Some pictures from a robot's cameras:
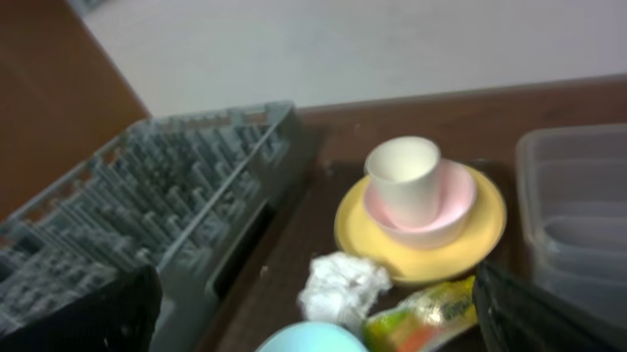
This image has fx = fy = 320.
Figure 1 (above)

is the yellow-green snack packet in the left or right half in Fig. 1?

right

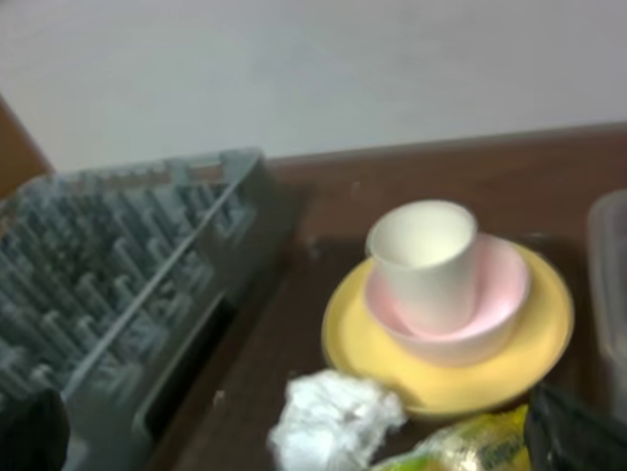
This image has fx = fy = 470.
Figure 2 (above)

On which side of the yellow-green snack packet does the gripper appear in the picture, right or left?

left

